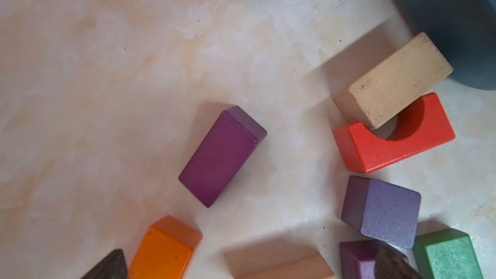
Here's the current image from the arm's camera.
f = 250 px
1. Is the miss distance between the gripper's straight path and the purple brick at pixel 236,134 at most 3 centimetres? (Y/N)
Y.
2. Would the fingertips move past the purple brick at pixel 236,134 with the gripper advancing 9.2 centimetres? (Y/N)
Y.
